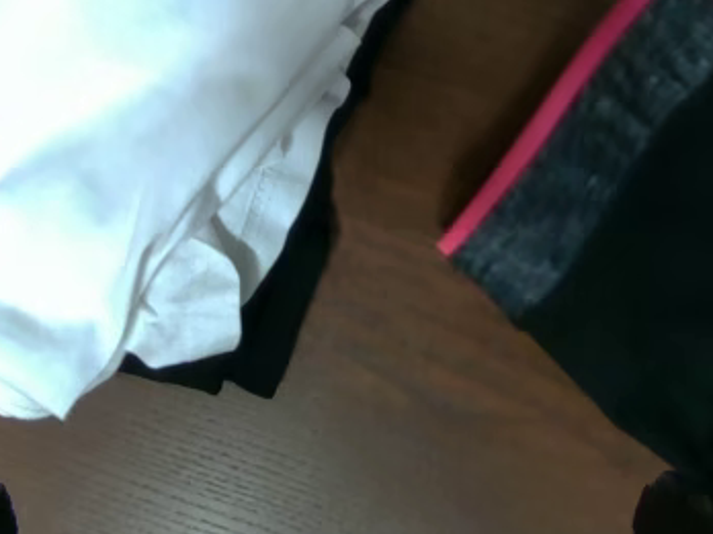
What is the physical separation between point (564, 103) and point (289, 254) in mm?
132

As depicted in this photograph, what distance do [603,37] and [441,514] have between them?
21.6cm

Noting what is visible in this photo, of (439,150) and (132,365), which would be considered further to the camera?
(439,150)

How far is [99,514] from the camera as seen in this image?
11.52 inches

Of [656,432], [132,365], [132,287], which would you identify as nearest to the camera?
[132,287]

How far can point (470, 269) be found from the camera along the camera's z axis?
290 millimetres

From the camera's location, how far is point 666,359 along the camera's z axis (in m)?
0.292

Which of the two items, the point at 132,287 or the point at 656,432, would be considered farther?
the point at 656,432

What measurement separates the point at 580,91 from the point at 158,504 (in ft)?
0.842

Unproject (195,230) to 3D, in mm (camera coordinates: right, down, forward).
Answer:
(-57, -13, 233)

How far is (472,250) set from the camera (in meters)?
0.287

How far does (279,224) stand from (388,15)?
11.8cm

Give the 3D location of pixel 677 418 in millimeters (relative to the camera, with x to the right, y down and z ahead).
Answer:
(139, 66, 293)

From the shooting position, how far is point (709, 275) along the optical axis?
0.959 feet

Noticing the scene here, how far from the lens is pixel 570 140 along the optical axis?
28.3 centimetres

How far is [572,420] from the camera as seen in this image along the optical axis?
29.7 centimetres

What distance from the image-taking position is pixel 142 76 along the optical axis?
0.704 feet

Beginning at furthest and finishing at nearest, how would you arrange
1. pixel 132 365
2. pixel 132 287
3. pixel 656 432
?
pixel 656 432 > pixel 132 365 > pixel 132 287

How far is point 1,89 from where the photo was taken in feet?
0.694

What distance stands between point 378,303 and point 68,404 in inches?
5.27

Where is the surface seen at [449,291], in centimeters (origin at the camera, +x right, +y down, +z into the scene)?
(4.1, 1.1, 29.8)

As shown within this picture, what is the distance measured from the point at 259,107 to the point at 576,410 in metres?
0.189

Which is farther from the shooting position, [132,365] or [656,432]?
[656,432]
